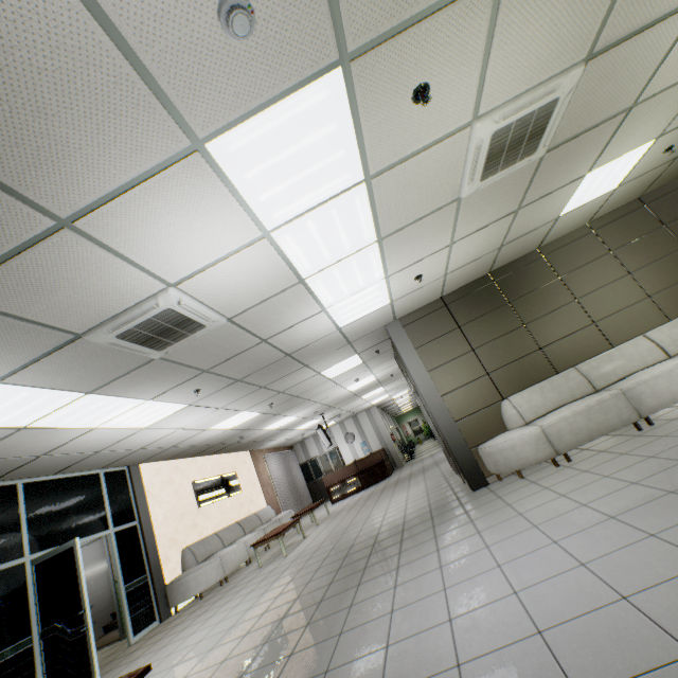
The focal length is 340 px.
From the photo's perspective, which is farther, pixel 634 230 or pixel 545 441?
pixel 634 230

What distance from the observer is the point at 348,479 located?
563 inches

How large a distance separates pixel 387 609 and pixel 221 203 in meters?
3.69

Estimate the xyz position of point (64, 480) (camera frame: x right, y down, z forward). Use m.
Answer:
(-5.31, 2.73, 6.54)

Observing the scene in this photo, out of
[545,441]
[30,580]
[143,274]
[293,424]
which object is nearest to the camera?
[143,274]

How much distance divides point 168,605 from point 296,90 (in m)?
9.48

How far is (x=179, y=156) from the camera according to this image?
2.10 m

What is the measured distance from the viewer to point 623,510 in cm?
281

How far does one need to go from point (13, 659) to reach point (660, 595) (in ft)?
25.0

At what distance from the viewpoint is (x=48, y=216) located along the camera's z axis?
209 centimetres

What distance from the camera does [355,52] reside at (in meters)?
1.99

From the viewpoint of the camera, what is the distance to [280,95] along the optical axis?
2031mm

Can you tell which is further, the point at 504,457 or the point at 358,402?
the point at 358,402

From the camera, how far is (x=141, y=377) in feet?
14.5

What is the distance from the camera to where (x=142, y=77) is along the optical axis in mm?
1682

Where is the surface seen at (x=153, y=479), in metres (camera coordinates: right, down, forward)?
(-4.65, 3.51, 8.48)

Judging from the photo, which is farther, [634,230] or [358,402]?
[358,402]

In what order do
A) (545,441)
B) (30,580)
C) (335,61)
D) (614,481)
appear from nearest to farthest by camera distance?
(335,61)
(614,481)
(545,441)
(30,580)

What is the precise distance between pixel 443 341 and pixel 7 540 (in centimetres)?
789

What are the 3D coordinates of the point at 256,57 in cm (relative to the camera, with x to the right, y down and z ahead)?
(-44, -149, 180)

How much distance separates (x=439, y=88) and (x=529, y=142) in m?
1.47

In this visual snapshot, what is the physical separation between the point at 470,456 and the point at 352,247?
419cm

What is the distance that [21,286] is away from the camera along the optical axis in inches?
96.0
